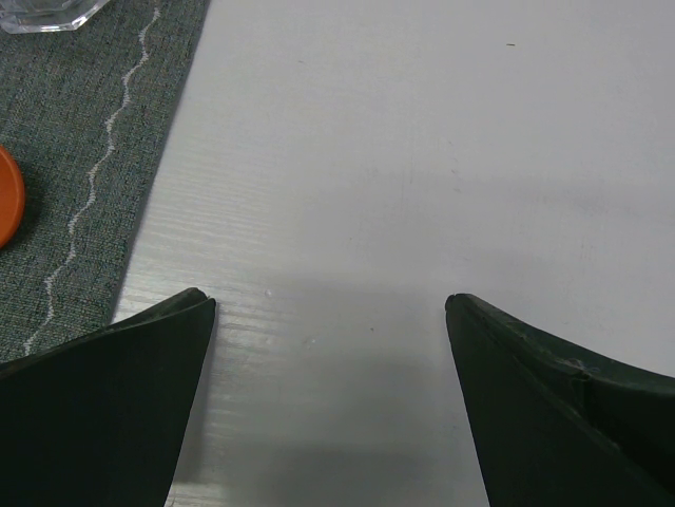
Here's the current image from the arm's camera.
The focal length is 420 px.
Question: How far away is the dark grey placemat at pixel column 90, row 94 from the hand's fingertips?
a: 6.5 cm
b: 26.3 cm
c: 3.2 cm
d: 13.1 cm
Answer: d

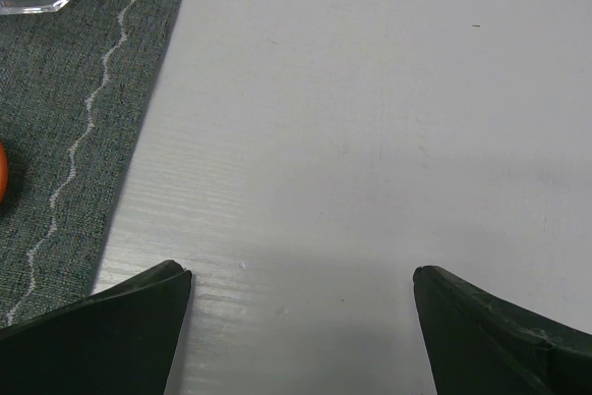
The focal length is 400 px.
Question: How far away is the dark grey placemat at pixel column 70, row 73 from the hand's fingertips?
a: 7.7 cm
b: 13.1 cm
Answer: b

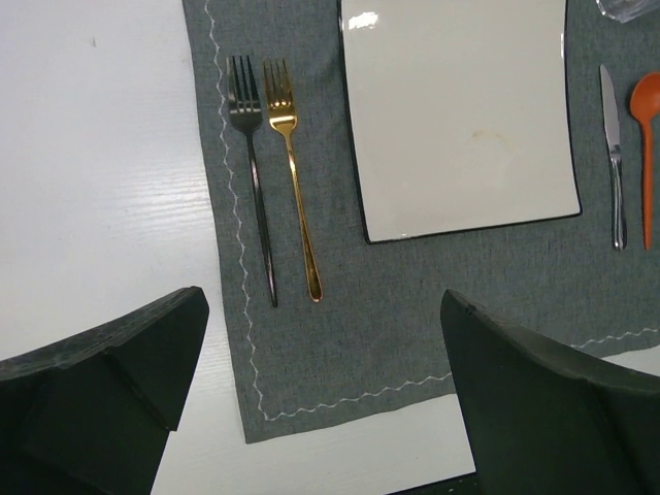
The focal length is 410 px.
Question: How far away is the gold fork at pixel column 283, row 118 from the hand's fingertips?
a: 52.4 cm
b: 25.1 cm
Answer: b

